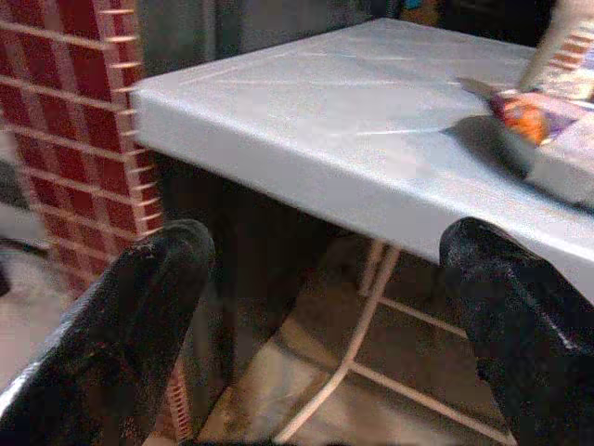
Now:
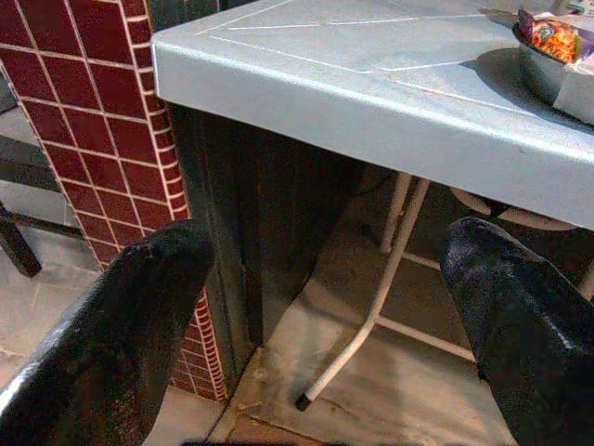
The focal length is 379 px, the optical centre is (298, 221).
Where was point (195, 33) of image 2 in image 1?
[180, 83]
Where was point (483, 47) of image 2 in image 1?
[457, 115]
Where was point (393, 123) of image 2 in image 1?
[359, 186]
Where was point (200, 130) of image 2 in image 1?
[180, 170]
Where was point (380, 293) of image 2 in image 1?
[355, 337]
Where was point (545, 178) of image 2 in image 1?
hidden
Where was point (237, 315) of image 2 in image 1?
[207, 353]
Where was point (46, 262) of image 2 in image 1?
[18, 282]
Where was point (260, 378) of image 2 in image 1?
[227, 420]
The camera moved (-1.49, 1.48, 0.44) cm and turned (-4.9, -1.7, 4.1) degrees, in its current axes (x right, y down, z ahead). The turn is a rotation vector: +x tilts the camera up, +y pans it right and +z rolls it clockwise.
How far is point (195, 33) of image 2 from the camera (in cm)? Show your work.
In image 1: (180, 83)
Lens distortion: small
Corrected for the turn = (180, 83) rotated by (4.9, 1.7, -4.1) degrees = (177, 55)
Disparity in y = 55 − 33 = 22 px
Pixels from centre = 55 − 221 = -166 px
Depth = (focal length × move down − pixels from centre × move ahead) ÷ disparity = (379 × 1.48 − (-166) × 0.44) ÷ 22 = (560.92 − (-73.04)) ÷ 22 = 633.96 ÷ 22 = 28.8 cm
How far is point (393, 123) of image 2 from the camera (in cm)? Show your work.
In image 1: (359, 186)
Lens distortion: small
Corrected for the turn = (359, 186) rotated by (4.9, 1.7, -4.1) degrees = (368, 148)
Disparity in x = 368 − 393 = -25 px
Pixels from centre = 368 − 298 = 70 px
Depth = (focal length × move right − pixels from centre × move ahead) ÷ disparity = (379 × (-1.49) − 70 × 0.44) ÷ (-25) = (-564.71 − 30.8) ÷ (-25) = -595.51 ÷ (-25) = 23.8 cm
